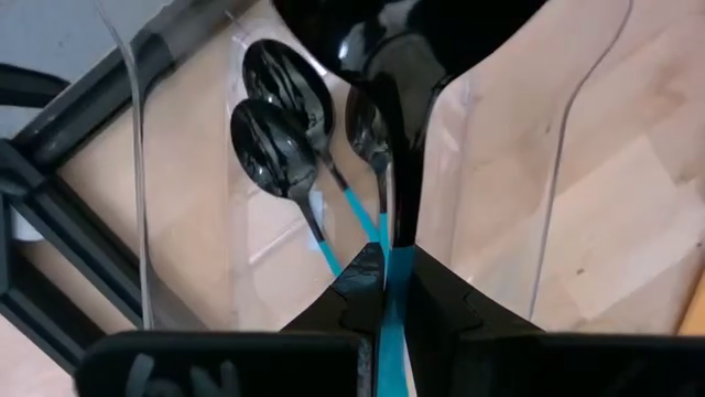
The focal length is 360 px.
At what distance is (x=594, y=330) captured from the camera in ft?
0.839

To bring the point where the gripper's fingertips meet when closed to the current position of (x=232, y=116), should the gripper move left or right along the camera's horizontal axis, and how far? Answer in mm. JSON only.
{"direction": "left", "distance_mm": 73}

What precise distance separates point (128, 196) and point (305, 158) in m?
0.119

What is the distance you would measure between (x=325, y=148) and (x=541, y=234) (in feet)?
0.507

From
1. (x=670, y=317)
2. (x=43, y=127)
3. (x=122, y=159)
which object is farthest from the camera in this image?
(x=670, y=317)

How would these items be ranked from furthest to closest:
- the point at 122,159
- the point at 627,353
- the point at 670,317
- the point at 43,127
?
the point at 670,317, the point at 122,159, the point at 43,127, the point at 627,353

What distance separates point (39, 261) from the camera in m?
0.224

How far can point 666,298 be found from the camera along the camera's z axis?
0.253 m

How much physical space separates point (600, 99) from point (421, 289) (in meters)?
0.215

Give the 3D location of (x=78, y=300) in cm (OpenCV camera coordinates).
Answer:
(-18.1, 6.5, 23.1)

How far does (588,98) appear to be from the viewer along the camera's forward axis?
220mm

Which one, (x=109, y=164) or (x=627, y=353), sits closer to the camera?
(x=627, y=353)

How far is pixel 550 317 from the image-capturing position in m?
0.252

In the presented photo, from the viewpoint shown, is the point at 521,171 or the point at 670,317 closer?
the point at 521,171

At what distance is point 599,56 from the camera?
215 mm

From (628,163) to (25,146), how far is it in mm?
360

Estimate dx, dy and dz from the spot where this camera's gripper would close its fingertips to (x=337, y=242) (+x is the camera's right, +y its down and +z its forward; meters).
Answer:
(-0.022, 0.007, 0.122)

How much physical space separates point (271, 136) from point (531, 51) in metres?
0.162

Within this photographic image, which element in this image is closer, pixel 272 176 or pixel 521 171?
pixel 272 176

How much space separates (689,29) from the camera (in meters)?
0.214

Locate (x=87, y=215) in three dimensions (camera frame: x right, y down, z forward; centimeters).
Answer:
(-16.3, 0.9, 21.5)

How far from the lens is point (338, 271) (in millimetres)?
236

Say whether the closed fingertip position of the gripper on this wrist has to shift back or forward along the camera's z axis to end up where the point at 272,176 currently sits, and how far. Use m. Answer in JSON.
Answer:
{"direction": "forward", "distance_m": 0.087}

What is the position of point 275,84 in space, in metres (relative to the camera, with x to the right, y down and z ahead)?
(-0.041, -0.060, 0.182)

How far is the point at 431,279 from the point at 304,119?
0.436 feet

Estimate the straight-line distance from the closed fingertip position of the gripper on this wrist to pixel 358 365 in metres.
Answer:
0.072

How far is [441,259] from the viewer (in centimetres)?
23.8
